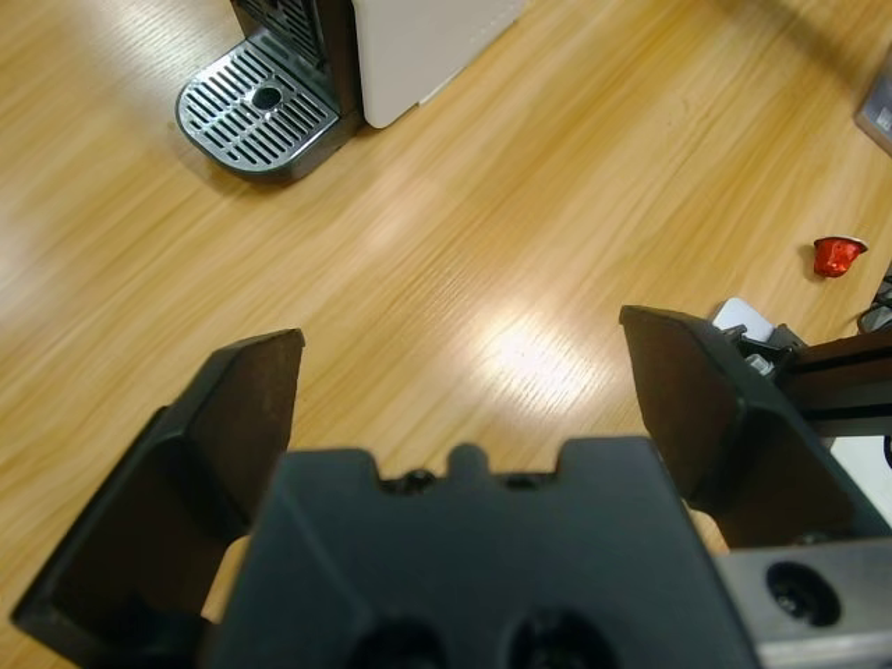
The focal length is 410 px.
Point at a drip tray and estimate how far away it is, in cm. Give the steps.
Position in the image: (245, 112)
Edges: (200, 72), (299, 157)
Apparent size = √((299 - 200)² + (157 - 72)²) = 130 px
Physical size ≈ 8.4 cm
Distance from the camera = focal length × physical size / apparent size = 410 × 8.4 / 130 = 26.5 cm
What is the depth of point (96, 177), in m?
0.26
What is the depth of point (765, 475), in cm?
7.7
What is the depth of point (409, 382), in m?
0.27
